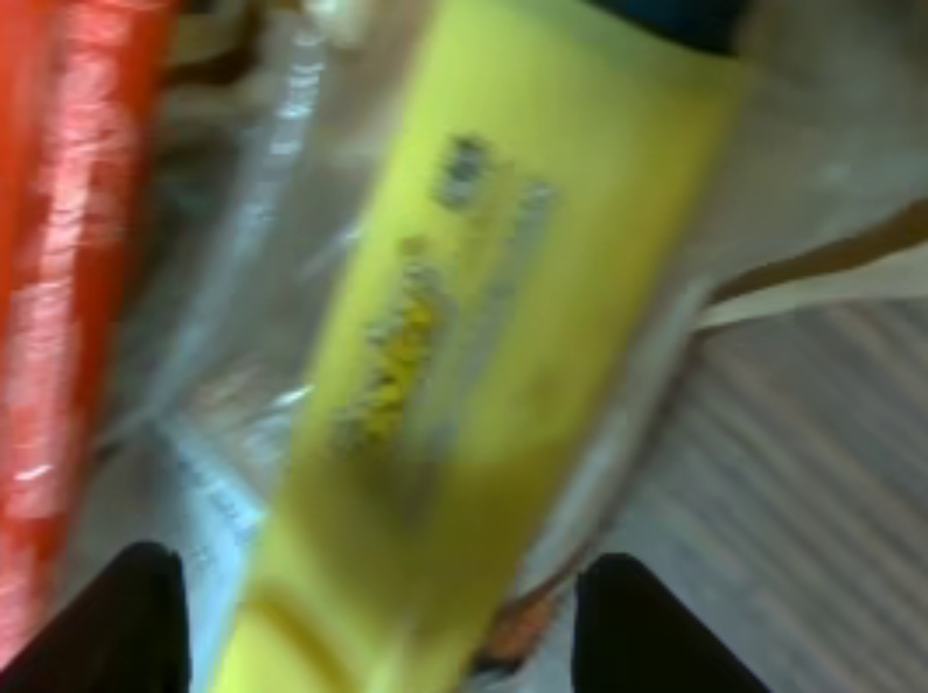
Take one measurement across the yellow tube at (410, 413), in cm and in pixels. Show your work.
Real size ~ 2.3 cm
Edge pixels: (312, 379), (567, 468)
Size in the image = sqrt((567 - 312)**2 + (468 - 379)**2) = 270 px
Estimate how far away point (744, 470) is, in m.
0.136
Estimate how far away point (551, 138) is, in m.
0.086
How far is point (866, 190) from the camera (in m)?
0.101
